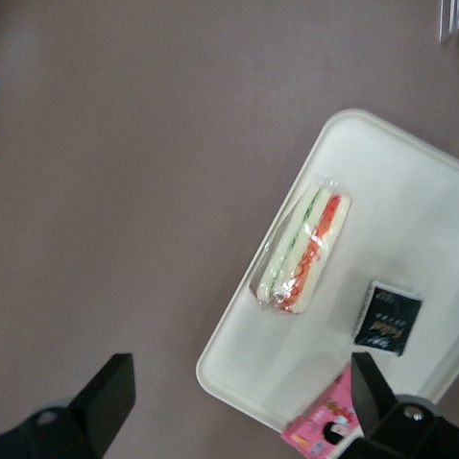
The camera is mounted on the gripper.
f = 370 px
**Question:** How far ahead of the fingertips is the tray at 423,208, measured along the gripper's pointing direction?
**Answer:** Looking down the gripper's axis, the fingertips are behind the tray at 423,208 by 246 millimetres.

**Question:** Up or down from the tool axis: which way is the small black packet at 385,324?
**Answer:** In gripper coordinates, the vertical direction toward the small black packet at 385,324 is down.

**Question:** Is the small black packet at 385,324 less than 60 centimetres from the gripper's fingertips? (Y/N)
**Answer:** Y

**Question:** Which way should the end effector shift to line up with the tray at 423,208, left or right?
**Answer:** To center on the tray at 423,208, the arm must translate right.

